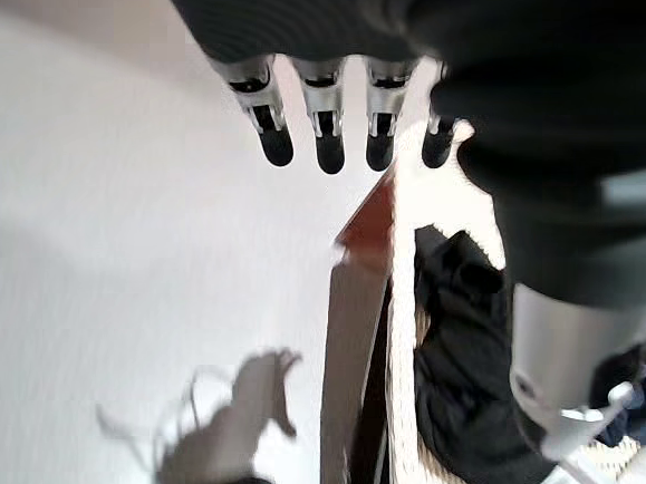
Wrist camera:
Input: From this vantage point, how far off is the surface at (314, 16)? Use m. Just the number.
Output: 0.068
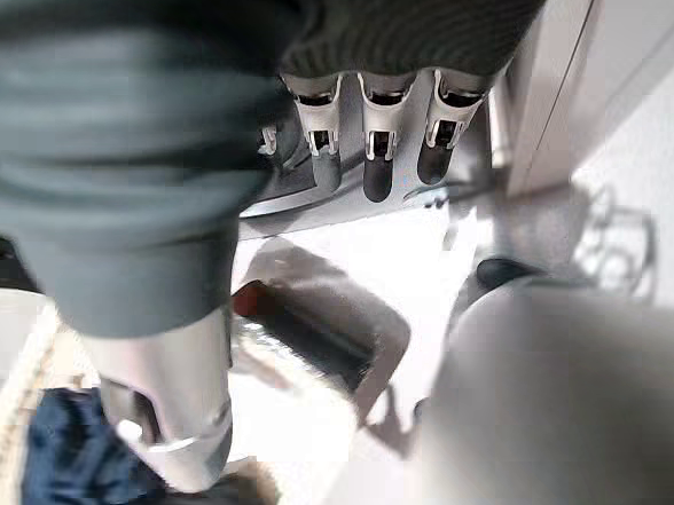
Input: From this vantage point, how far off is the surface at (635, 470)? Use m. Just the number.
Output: 0.121
